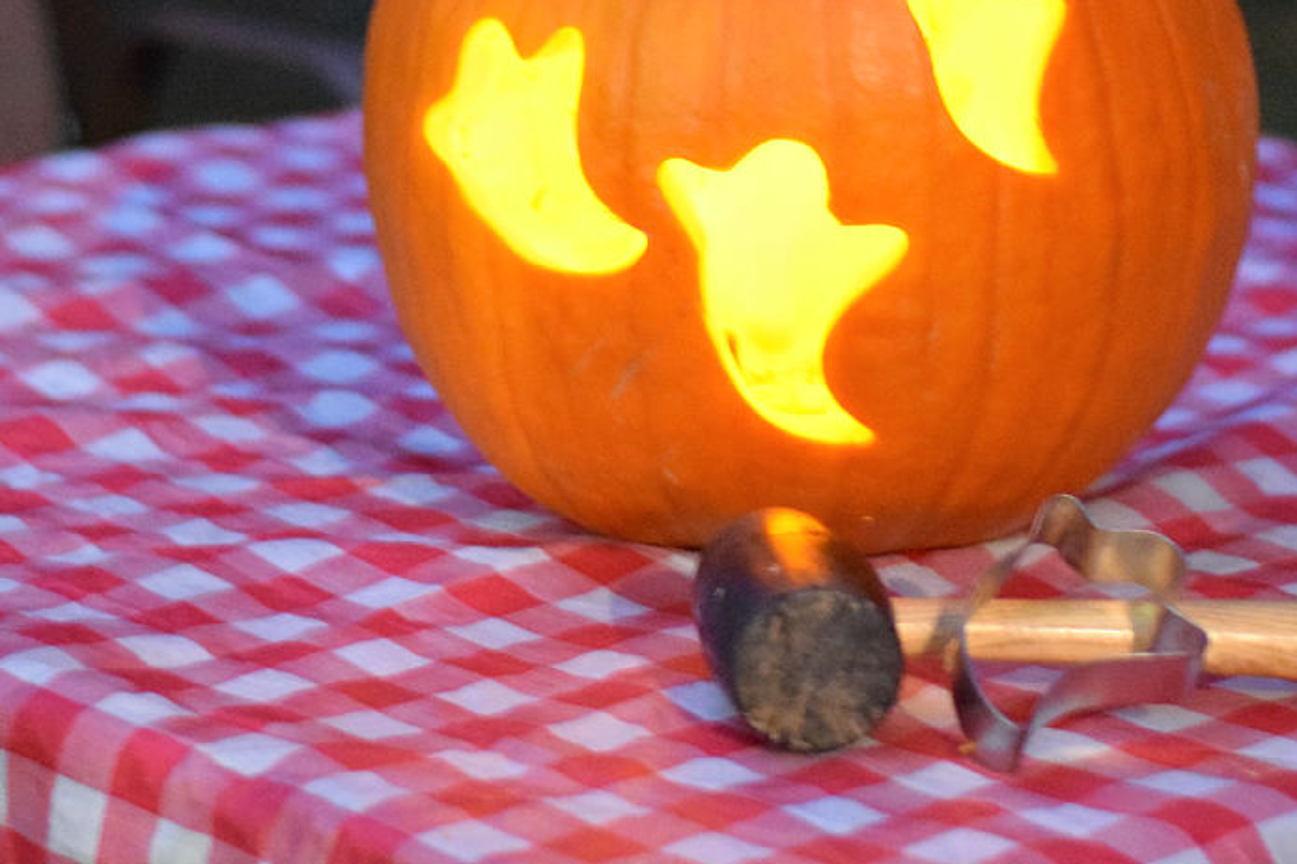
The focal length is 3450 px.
Find the distance between point (323, 609) and the camera. Round it.
=> 113cm
How far off is point (55, 215) from whoever took this picture? Round it.
=> 156cm
Depth to the metal cookie cutter, please. Round it.
=> 103cm
